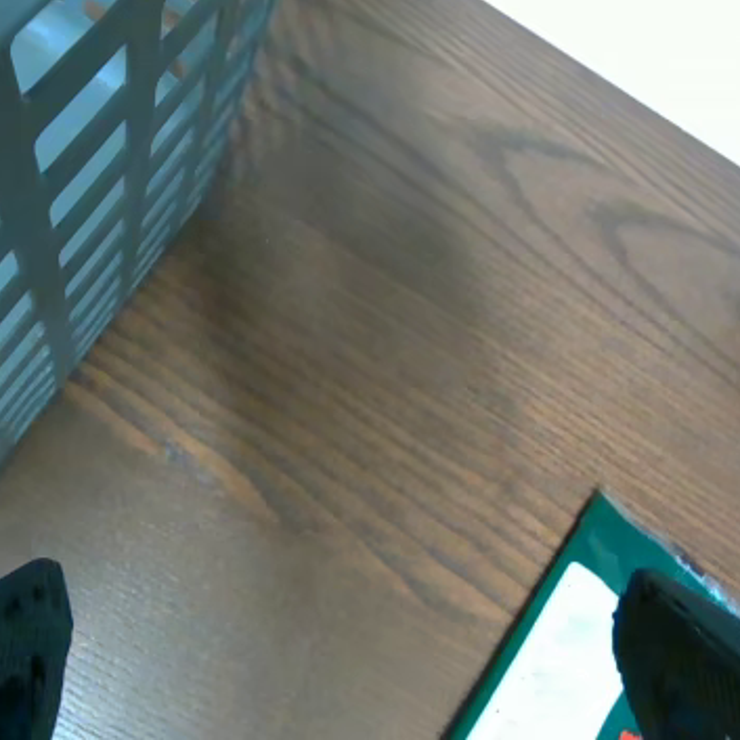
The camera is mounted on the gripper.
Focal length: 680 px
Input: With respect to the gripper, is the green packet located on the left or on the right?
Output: right
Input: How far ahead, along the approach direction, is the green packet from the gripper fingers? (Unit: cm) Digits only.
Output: 14.9
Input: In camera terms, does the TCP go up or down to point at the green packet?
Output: down
